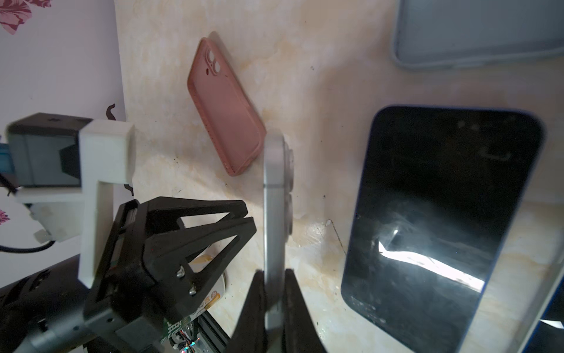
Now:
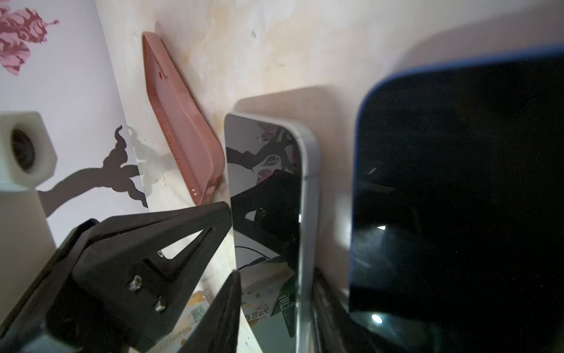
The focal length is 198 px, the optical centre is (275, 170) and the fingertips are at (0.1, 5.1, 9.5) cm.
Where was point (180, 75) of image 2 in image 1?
[234, 76]
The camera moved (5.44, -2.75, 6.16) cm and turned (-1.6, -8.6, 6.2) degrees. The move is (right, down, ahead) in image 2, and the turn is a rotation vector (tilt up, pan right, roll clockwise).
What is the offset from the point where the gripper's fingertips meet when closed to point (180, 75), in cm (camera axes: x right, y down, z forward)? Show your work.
In image 1: (234, 76)
Lens distortion: small
Corrected for the turn = (234, 76) rotated by (1.6, 8.6, -6.2) degrees = (254, 75)
Disparity in x = 254 - 180 = 74 px
Pixels from centre = 254 - 275 = -21 px
Depth = (focal length * move right - pixels from centre * move ahead) / disparity = (198 * 5.44 - (-21) * 6.16) / 74 = (1077.12 - (-129.36)) / 74 = 1206.48 / 74 = 16.3 cm
Right of the camera ~ -7.9 cm
Down from the camera ~ -7.3 cm
From the fingertips = (right, down, depth) - fingertips = (-7.9, -7.3, 16.3) - (0.1, 5.1, 9.5) = (-8.0, -12.4, 6.8) cm
Would the fingertips close on that exact spot? no
